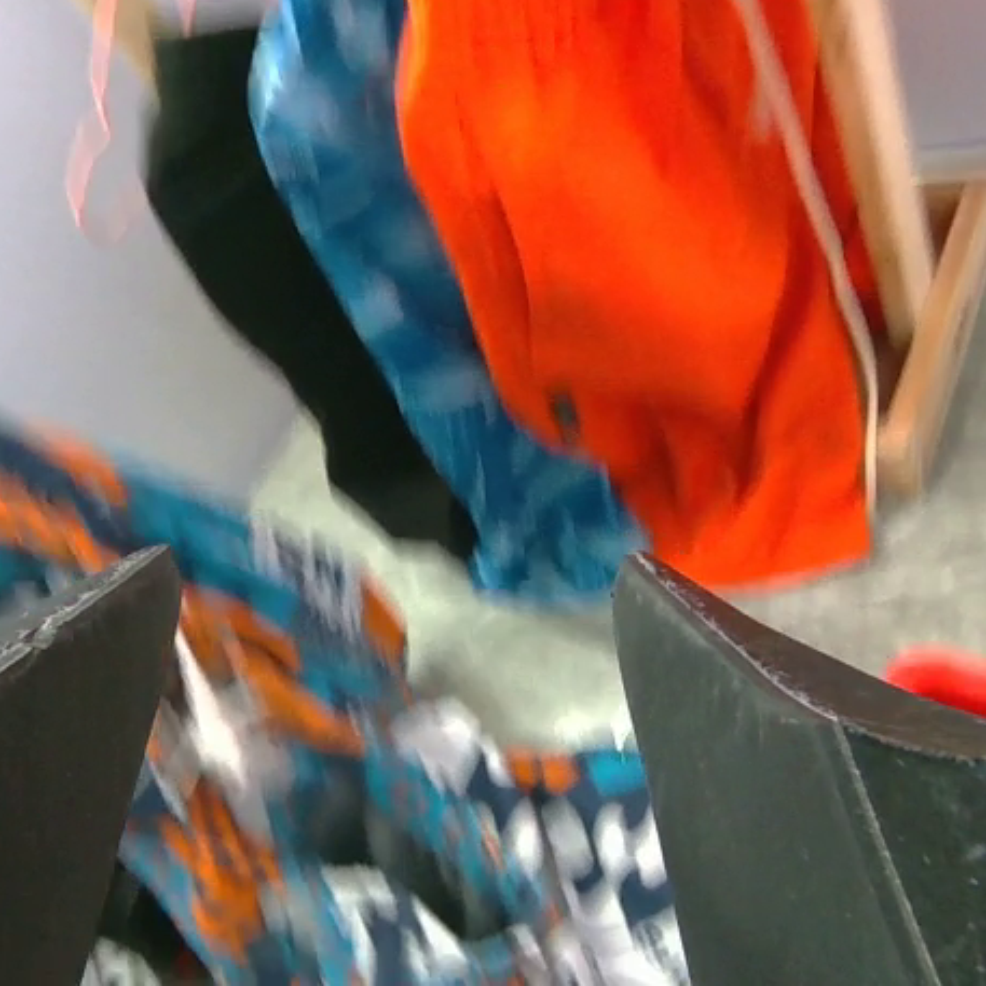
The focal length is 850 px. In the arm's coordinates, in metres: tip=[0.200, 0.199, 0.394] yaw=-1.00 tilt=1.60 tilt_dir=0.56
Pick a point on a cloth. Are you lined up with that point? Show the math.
Cloth: pixel (549, 516)
Where the gripper would land, going straight down: (856, 973)
Error right in the image ≈ -0.105 m
Error up in the image ≈ 0.277 m
Image right, in the arm's axes = (cos(yaw), sin(yaw)) = (cos(-1.00), sin(-1.00)) = (0.540, -0.841)
Image up, in the arm's axes = (-sin(yaw), cos(yaw)) = (0.841, 0.540)
Move = error right · image right + error up · image up = -0.105 · (0.540, -0.841) + 0.277 · (0.841, 0.540) = (0.176, 0.238) m
Goal = tip + move = (0.200, 0.199) + (0.176, 0.238) = (0.376, 0.437) m
Length of the move = √(0.176² + 0.238²) = 0.296 m
Lined up (within 0.02 m)? 0.296 ≥ 0.02, so no
